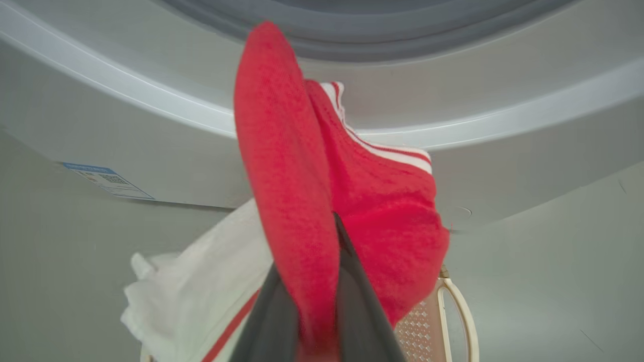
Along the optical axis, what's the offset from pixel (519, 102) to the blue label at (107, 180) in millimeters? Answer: 124
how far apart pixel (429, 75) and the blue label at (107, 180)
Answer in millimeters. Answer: 344
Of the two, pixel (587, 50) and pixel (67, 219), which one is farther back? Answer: pixel (67, 219)
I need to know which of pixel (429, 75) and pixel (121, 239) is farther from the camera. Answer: pixel (121, 239)
